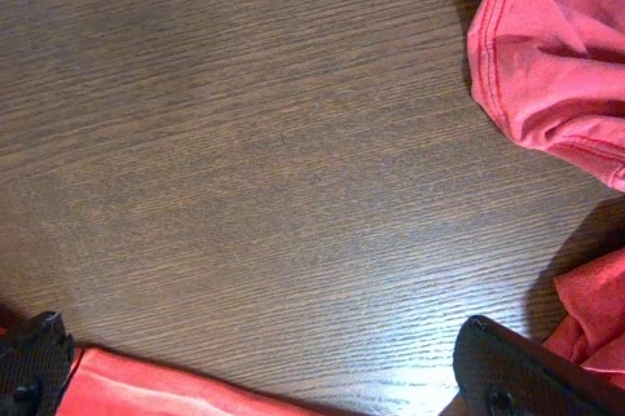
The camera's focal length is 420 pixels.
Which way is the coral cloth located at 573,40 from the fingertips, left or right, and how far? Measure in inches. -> It's 5.7 inches right.
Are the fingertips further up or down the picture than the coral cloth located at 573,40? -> The fingertips are further down in the picture.
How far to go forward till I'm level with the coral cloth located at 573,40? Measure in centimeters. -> 13.3 centimeters more.
